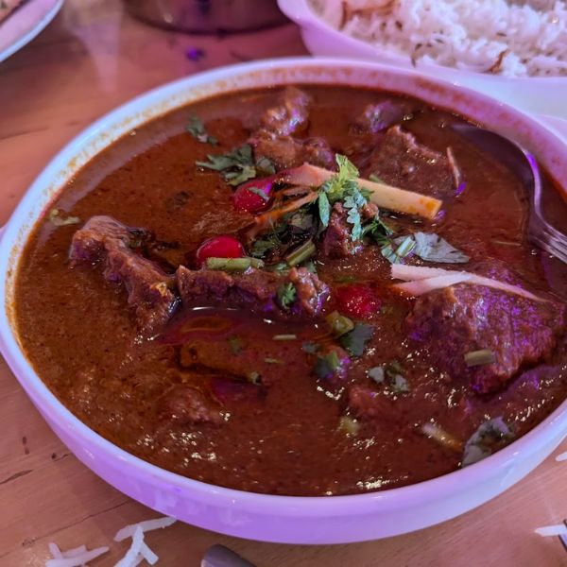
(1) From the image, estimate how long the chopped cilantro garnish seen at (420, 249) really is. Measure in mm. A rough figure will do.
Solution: 31
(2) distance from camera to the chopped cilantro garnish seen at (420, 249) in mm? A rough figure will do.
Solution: 314
